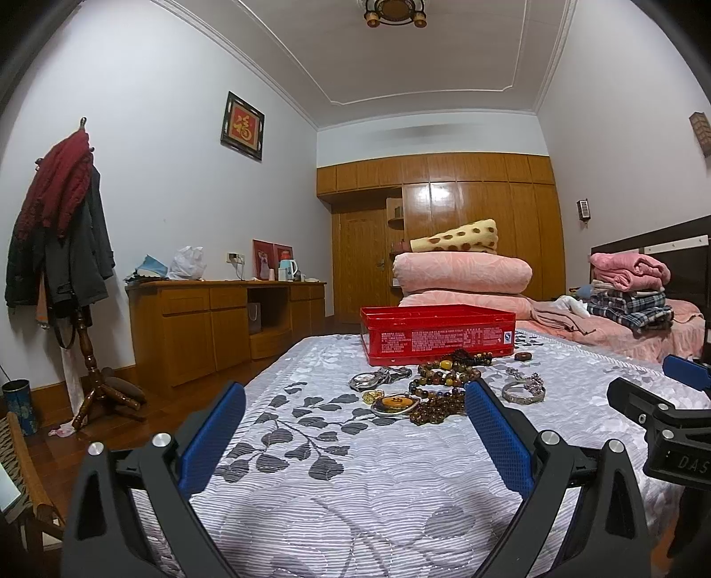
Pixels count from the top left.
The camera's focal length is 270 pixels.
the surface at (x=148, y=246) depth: 4.9 feet
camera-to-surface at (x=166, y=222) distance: 5.3 feet
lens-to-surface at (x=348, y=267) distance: 14.4 feet
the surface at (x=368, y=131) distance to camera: 12.1 feet
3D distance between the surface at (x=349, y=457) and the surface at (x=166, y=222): 7.1 feet
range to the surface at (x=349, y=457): 0.5 feet
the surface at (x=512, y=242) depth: 10.4 feet
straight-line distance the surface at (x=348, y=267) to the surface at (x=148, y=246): 10.5 feet
